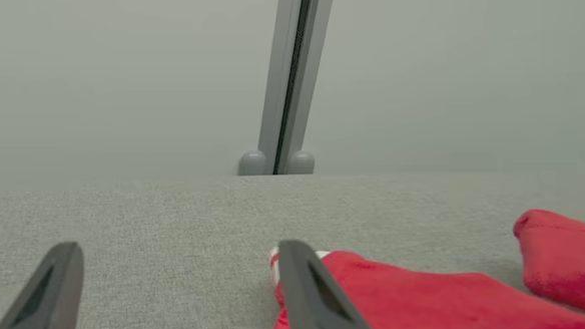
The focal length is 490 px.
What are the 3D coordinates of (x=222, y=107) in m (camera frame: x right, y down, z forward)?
(-0.097, -0.079, 0.694)

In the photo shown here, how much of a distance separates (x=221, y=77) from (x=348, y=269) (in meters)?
0.484

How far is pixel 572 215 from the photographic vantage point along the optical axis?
0.404 meters

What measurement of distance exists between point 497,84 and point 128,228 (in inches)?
26.26

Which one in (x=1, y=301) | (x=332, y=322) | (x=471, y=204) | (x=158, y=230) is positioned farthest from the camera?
(x=471, y=204)

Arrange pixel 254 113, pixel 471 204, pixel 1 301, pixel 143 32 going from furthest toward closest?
pixel 254 113 > pixel 143 32 > pixel 471 204 > pixel 1 301

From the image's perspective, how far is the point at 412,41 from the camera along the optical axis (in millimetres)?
732

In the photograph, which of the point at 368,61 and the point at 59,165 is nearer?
the point at 59,165

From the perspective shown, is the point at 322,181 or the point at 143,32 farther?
the point at 143,32

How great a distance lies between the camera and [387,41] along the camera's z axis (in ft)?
2.371

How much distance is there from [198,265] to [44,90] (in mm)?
458

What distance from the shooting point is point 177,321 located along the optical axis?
0.223m

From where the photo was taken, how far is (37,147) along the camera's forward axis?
2.069ft

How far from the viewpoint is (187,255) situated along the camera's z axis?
0.895 ft

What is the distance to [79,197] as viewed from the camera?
0.323 metres

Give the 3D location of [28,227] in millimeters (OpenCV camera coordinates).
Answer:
(-162, 38, 278)

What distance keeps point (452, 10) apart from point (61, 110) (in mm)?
540

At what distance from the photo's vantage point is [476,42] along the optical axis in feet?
2.500

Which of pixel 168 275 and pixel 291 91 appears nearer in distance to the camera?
pixel 168 275

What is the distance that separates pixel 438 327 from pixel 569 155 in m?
0.814

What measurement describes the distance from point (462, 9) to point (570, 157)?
1.170ft

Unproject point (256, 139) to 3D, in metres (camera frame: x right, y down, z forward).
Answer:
(-0.053, -0.035, 0.732)

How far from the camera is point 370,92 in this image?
2.457 ft
